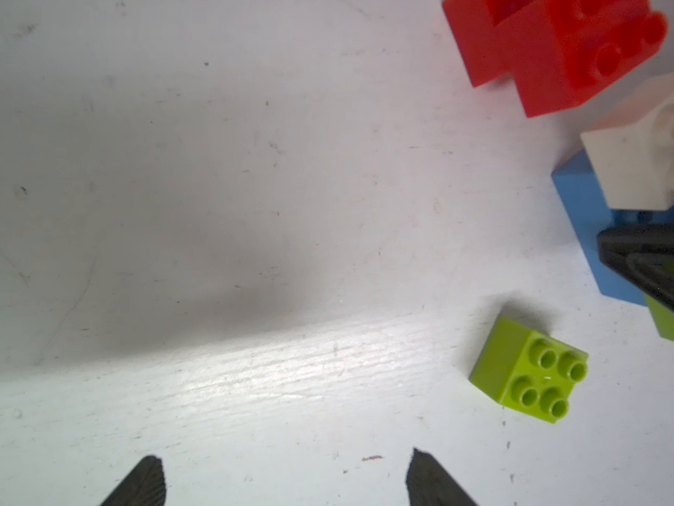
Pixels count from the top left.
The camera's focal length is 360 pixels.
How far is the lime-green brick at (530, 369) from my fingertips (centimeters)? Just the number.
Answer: 11.3
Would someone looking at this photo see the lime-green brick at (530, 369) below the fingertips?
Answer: no
